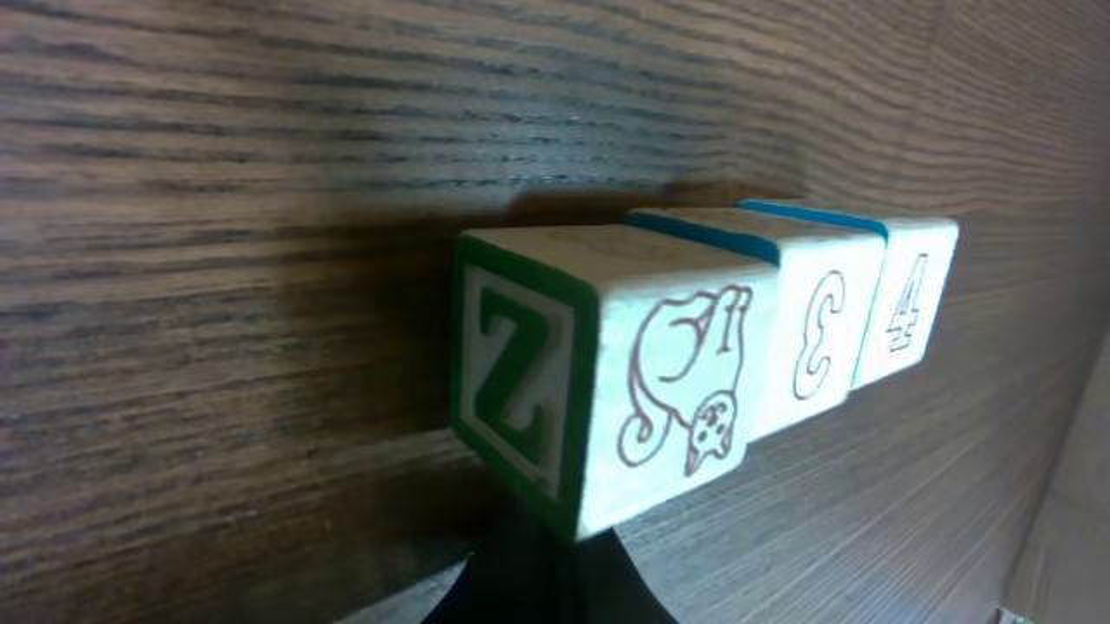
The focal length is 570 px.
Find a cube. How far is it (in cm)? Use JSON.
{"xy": [607, 364], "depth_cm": 5.5}
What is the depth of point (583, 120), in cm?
8.3
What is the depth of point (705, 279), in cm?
6.1
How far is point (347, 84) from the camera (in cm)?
6.2
